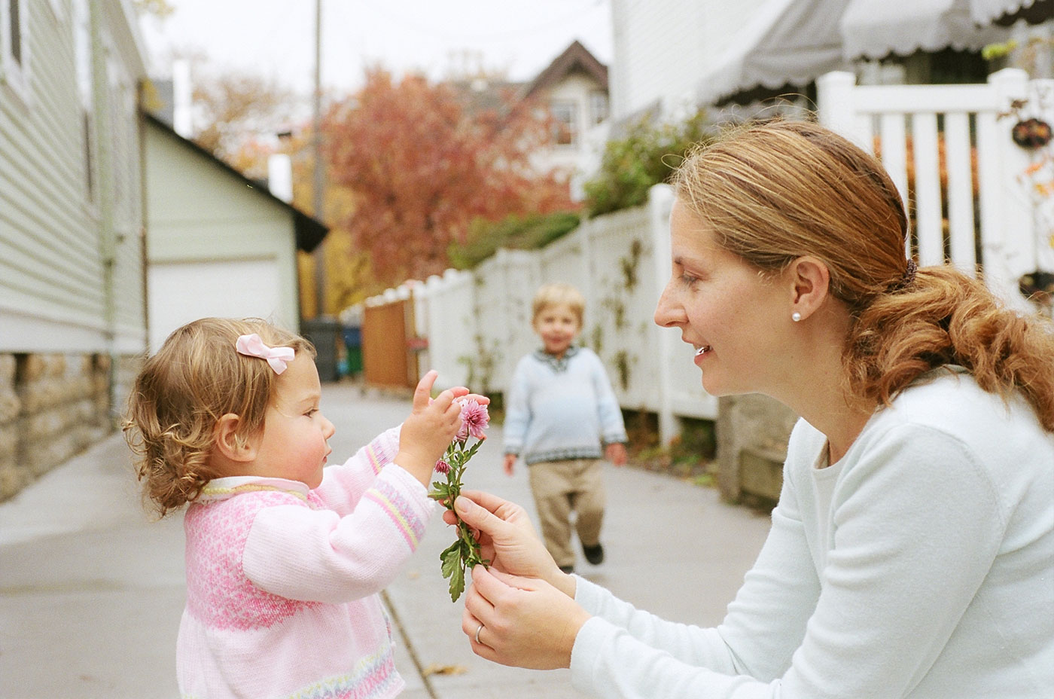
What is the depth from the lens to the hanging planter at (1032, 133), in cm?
577.0
